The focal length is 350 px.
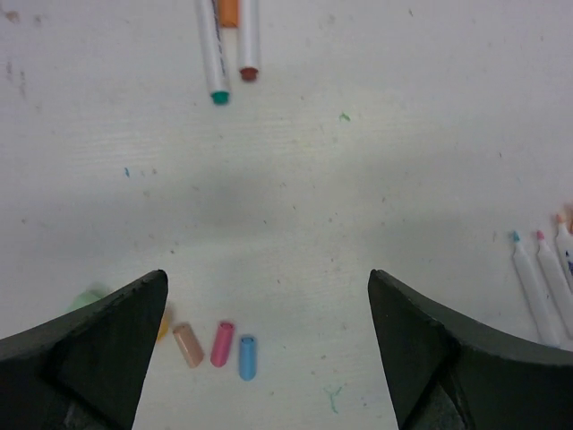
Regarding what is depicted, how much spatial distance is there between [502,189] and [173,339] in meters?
0.284

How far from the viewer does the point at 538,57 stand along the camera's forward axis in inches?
10.51

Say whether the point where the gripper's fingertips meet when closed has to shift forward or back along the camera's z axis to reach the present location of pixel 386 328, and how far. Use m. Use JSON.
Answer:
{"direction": "back", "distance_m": 0.025}

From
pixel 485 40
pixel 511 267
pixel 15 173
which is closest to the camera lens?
pixel 15 173

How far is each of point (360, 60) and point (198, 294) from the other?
0.685 ft

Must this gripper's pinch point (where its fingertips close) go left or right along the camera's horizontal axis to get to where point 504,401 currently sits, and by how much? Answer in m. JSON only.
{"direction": "right", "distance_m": 0.045}

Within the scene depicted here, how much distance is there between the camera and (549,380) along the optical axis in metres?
0.050

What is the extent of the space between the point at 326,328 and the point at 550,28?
28.9 cm

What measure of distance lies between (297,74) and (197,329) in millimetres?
202

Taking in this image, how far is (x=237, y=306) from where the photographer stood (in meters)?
0.266

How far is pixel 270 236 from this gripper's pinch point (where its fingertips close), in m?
0.114

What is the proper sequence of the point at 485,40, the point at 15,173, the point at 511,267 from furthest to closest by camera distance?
1. the point at 511,267
2. the point at 485,40
3. the point at 15,173

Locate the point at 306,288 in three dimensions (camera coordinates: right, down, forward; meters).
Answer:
(0.011, 0.054, 0.271)

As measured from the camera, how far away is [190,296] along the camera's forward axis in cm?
26.1

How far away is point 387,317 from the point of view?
0.401 ft

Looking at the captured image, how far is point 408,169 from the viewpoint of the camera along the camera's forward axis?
0.876 feet

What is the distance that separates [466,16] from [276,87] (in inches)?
5.97

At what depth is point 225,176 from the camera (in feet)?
0.825

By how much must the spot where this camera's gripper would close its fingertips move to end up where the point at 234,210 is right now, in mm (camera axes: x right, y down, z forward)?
(-34, -30, 107)

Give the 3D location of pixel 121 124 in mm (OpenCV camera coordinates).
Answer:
(-117, -64, 238)

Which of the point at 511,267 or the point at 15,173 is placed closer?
the point at 15,173

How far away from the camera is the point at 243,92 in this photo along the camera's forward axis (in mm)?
245

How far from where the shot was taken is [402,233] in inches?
10.77

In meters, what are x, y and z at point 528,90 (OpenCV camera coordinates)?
(0.185, -0.100, 0.270)

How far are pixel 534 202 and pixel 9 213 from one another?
397 mm

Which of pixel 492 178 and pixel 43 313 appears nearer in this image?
pixel 43 313
